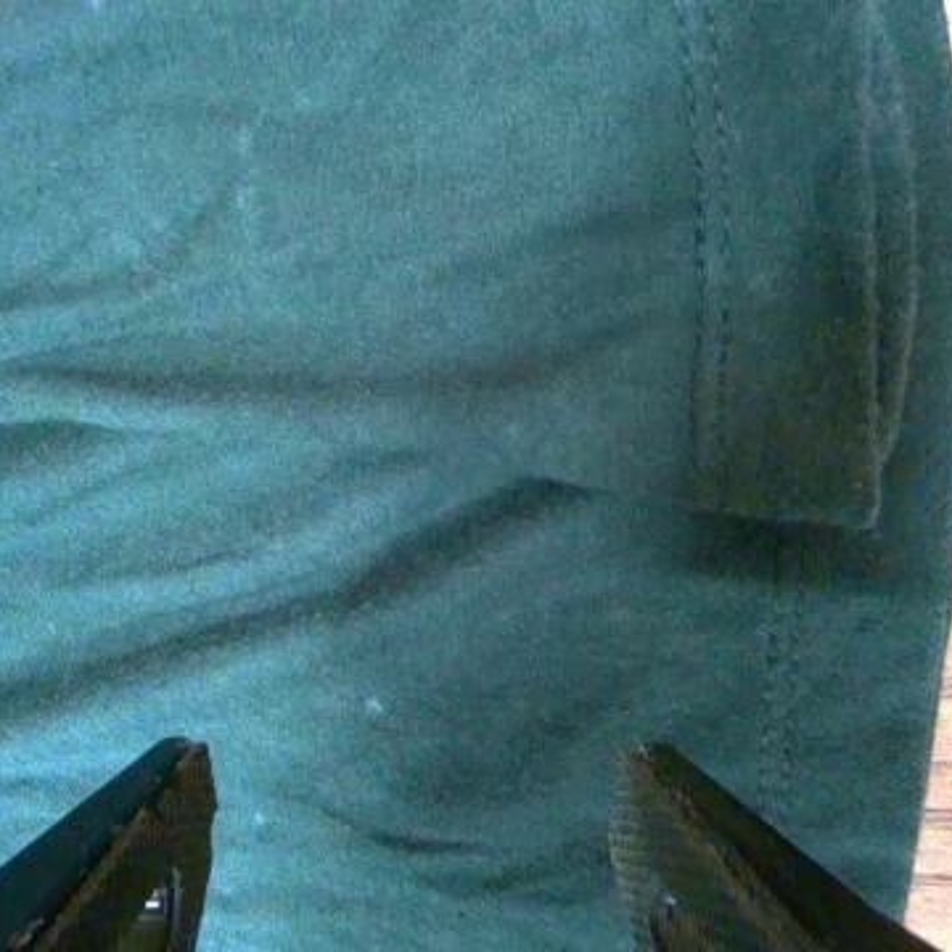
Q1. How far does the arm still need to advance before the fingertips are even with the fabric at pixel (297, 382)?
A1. About 5.3 cm.

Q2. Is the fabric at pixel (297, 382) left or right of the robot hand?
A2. Left.

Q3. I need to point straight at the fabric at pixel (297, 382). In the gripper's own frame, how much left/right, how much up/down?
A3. Left: 1.7 cm, up: 2.9 cm.

